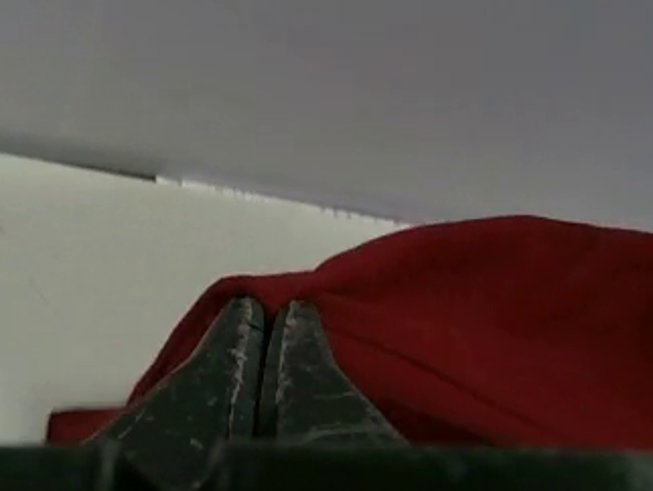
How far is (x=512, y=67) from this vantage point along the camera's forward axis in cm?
56.0

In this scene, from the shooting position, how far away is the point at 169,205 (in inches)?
25.92

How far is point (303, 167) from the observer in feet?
2.223

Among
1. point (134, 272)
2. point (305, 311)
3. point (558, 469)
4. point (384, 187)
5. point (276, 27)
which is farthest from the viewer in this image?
point (384, 187)

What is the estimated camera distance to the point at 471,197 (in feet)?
2.403

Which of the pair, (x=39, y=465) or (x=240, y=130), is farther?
(x=240, y=130)

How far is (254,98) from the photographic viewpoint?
1.918 feet

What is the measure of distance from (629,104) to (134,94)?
14.58 inches

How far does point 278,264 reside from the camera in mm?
680

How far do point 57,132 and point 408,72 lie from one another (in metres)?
0.276

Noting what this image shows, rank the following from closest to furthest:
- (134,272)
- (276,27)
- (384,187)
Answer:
(276,27) < (134,272) < (384,187)

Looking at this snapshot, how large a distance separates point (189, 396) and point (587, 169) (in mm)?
647

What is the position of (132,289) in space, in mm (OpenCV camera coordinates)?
(-150, 34, 616)

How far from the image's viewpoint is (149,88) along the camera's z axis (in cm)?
57.0

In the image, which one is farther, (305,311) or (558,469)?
(305,311)

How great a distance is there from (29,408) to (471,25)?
0.396m

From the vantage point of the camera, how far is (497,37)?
0.529 meters

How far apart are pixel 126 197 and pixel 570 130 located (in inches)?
14.21

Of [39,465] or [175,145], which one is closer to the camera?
[39,465]

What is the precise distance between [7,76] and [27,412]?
0.772 feet

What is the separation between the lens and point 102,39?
0.518m

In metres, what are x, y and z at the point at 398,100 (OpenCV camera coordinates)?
(0.053, -0.108, 0.593)

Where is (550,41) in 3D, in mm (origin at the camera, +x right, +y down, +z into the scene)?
(151, -137, 535)
